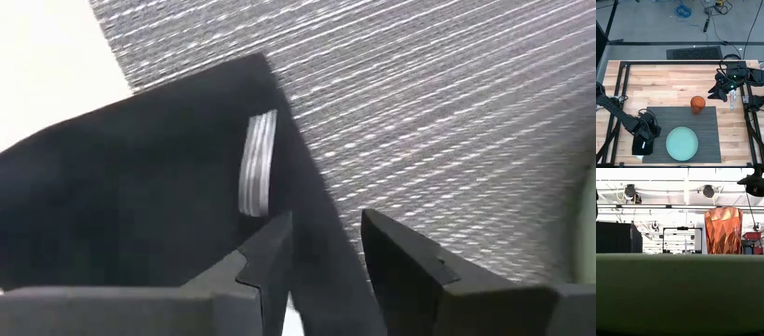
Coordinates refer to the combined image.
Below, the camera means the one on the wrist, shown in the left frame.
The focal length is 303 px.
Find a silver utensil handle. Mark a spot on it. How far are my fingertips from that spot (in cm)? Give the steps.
Where the fingertips would meet: at (328, 223), depth: about 11.0 cm
Silver utensil handle: at (258, 165), depth: about 12.8 cm
Forward = object depth - fingertip depth = 12.8 - 11.0 = 1.8 cm
Right of the fingertips: about -2.8 cm
Down from the fingertips: about -2.1 cm
Total distance = sqrt(forward^2 + right^2 + down^2) = sqrt(1.8^2 + (-2.8)^2 + (-2.1)^2) = 3.9 cm
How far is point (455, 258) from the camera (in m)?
0.068
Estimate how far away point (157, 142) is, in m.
0.125
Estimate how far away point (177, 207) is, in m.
0.127
